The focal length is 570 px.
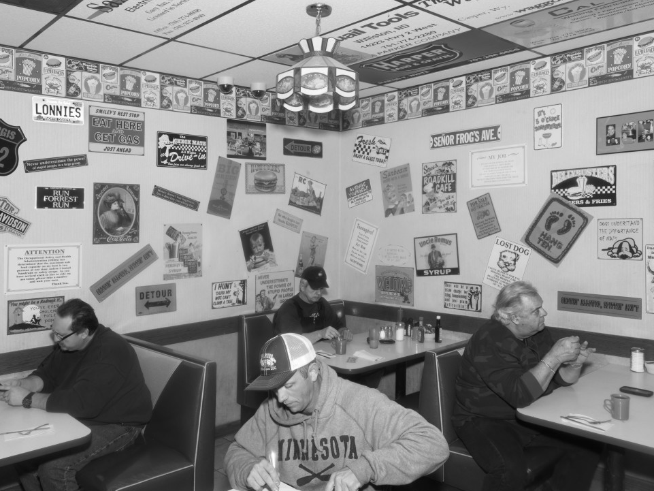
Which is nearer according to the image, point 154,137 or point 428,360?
point 428,360

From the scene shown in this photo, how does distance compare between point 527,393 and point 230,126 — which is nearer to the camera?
point 527,393

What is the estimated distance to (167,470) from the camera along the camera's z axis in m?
2.88

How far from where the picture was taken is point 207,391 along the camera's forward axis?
3.02 m

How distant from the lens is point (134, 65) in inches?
156

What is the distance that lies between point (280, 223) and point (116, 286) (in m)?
1.55

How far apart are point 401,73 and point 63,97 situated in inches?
94.3

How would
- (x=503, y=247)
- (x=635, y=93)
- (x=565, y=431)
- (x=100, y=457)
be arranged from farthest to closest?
1. (x=503, y=247)
2. (x=635, y=93)
3. (x=100, y=457)
4. (x=565, y=431)

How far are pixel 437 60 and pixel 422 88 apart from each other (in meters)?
0.77

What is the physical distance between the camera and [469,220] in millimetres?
4452

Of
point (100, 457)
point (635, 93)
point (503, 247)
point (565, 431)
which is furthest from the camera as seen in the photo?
point (503, 247)

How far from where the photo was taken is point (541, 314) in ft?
10.1

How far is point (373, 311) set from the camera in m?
5.15

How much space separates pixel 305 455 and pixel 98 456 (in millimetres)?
1494

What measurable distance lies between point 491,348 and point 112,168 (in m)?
2.80

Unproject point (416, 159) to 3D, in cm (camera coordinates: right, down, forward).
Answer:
(75, -73, 481)

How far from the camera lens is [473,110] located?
4391 millimetres

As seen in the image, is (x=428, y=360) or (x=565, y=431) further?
(x=428, y=360)

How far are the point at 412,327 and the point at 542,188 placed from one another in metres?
1.45

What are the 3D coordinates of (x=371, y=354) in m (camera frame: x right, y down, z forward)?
(0.29, 0.73, 3.78)

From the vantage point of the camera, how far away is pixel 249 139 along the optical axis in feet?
15.6

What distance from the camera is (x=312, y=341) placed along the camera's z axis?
4.16 m

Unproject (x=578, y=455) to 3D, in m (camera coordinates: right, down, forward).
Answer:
(1.42, 1.18, 3.20)
